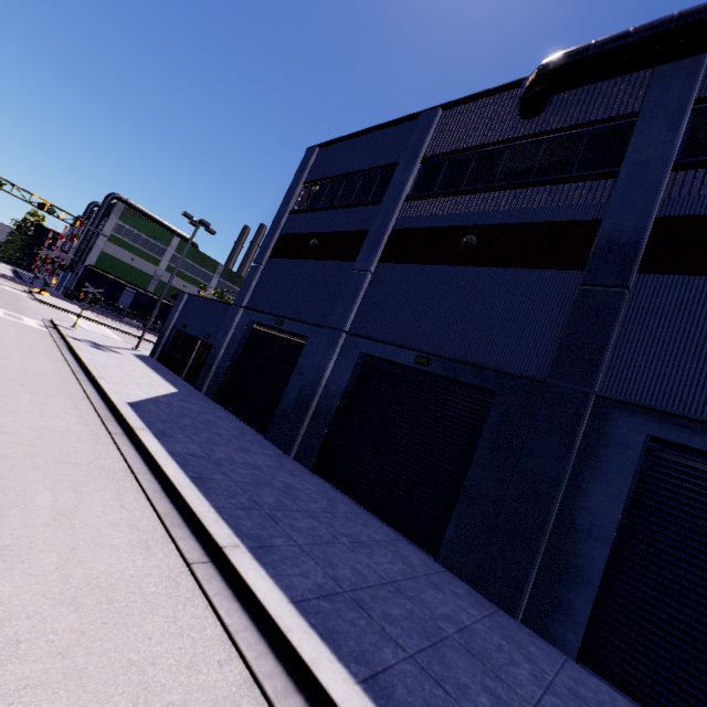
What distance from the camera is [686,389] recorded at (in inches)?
270

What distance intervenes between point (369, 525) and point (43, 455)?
22.8ft

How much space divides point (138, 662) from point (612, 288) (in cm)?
1026

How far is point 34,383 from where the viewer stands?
9734 mm

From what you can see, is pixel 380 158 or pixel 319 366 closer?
pixel 319 366

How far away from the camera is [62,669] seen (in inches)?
118

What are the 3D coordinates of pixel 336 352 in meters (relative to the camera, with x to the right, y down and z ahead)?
(-0.63, -0.02, 13.10)

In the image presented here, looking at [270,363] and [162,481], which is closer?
[162,481]

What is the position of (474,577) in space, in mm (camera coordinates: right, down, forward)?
(2715, 5020, 7934)

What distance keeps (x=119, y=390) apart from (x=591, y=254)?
14.4 meters

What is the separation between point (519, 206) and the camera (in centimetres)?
1059

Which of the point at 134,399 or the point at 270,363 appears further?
the point at 270,363

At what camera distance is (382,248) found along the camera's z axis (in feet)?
44.8

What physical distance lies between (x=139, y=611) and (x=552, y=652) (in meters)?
6.92

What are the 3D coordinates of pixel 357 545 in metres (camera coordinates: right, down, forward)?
(0.08, 4.02, 7.42)

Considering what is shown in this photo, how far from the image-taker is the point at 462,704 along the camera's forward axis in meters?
4.15

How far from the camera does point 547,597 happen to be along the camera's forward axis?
7.04 metres

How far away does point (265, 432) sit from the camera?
1466 centimetres

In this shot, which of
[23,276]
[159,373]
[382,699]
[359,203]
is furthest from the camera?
[23,276]

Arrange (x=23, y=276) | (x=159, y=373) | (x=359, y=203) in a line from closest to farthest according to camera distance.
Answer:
(x=359, y=203)
(x=159, y=373)
(x=23, y=276)

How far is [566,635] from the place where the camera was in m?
6.68

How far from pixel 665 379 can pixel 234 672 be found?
870 cm

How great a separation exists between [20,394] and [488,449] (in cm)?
1145
